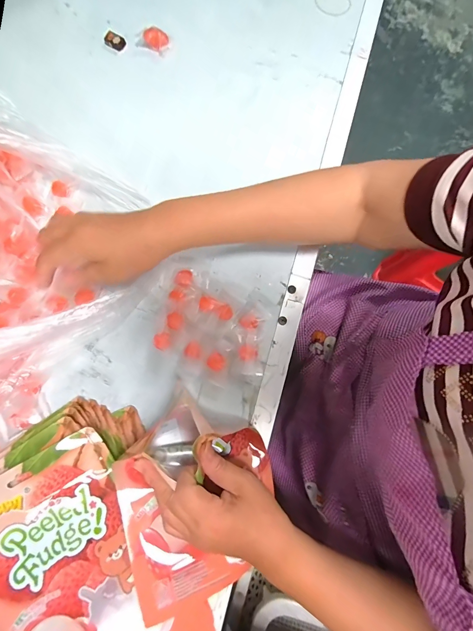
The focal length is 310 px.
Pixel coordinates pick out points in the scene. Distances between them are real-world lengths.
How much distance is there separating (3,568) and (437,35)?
201.7 centimetres

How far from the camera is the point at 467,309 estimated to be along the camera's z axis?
8.61 inches

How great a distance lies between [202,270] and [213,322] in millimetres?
66

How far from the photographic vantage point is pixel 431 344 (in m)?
0.235

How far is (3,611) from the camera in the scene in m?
0.277

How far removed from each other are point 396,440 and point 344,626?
171 millimetres

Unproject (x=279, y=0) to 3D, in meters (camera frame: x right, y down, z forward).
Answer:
(0.064, -0.463, 0.452)

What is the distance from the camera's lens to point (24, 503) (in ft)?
0.953

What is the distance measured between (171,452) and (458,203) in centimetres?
32.7

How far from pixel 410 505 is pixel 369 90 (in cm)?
137.1

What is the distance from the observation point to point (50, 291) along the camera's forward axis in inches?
13.42

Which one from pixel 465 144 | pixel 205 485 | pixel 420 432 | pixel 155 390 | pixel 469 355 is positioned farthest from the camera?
pixel 465 144

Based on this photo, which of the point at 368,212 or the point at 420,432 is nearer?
the point at 420,432

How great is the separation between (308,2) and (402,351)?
52.2 cm

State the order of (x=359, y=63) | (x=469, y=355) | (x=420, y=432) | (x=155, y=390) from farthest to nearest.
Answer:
(x=359, y=63)
(x=155, y=390)
(x=420, y=432)
(x=469, y=355)

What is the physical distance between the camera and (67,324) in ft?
0.989

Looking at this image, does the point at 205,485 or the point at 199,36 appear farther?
the point at 199,36

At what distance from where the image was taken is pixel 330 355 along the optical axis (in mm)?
420

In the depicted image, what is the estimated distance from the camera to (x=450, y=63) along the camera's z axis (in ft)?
4.127

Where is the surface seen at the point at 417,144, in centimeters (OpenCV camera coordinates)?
(63.7, -60.1, 108.2)

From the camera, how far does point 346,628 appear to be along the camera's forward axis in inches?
10.40

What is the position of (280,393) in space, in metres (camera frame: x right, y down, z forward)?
(0.049, 0.087, 0.343)

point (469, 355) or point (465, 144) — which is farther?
point (465, 144)
